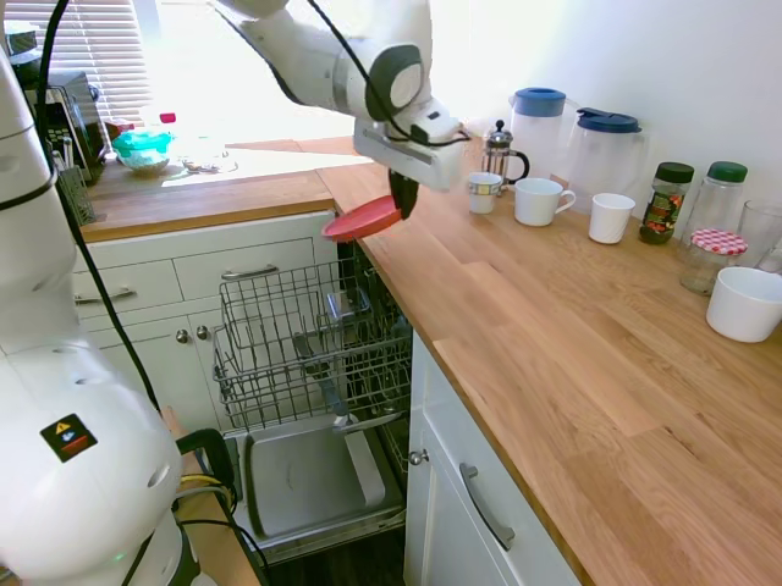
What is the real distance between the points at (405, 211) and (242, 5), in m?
0.45
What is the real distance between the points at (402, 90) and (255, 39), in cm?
17.6
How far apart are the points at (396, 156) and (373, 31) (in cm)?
20.9
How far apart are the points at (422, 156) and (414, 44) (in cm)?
16.0
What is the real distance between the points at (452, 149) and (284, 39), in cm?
26.2
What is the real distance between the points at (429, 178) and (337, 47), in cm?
22.9
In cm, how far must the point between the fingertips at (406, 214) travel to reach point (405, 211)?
2.1
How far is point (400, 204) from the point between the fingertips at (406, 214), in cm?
2.9
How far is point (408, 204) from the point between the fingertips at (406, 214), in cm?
3.5
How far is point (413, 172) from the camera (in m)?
0.73
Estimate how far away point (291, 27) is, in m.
0.56
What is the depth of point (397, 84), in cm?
56.2
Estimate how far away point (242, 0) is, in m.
0.39
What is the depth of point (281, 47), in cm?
55.4
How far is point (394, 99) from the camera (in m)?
0.57
